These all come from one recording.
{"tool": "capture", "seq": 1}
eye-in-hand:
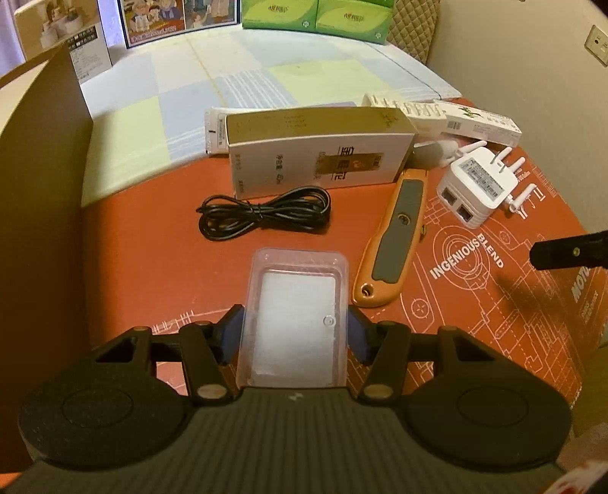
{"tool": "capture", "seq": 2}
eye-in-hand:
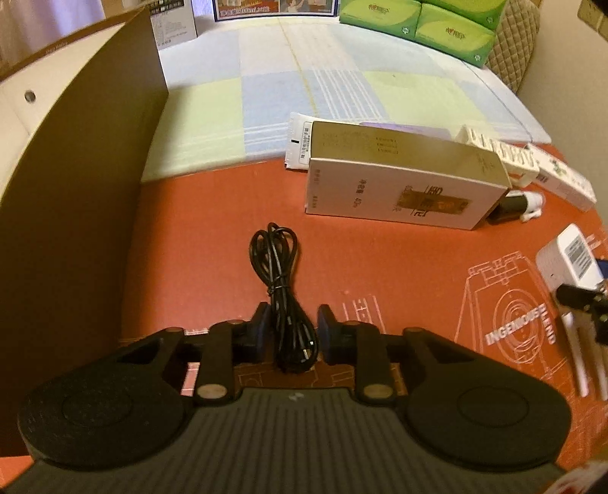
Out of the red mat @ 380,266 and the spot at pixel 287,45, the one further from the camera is the spot at pixel 287,45.
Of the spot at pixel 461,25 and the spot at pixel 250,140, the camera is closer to the spot at pixel 250,140.
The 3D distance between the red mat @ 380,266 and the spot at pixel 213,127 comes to 7.6 inches.
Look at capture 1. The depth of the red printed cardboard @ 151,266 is 7.2 inches.
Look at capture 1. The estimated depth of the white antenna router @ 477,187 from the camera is 8.1 inches.
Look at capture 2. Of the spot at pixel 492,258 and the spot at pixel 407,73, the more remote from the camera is the spot at pixel 407,73.
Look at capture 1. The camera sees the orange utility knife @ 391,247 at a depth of 7.2 inches.
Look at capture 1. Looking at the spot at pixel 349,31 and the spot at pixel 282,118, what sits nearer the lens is the spot at pixel 282,118.
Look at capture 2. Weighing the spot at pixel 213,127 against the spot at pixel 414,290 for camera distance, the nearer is the spot at pixel 414,290.
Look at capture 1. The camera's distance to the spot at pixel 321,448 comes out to 1.7 inches.
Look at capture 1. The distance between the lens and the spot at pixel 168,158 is 9.3 inches.
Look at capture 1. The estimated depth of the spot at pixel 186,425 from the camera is 1.9 inches.
